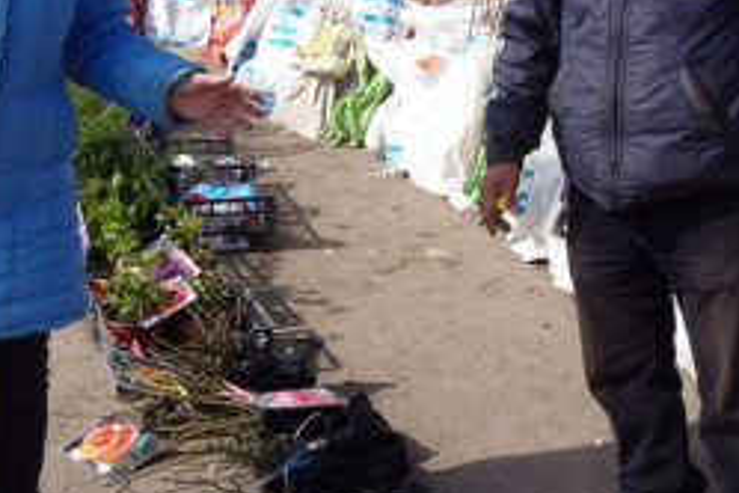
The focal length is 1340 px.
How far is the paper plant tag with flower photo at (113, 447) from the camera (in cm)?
342.2
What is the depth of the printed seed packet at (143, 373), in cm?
361.7
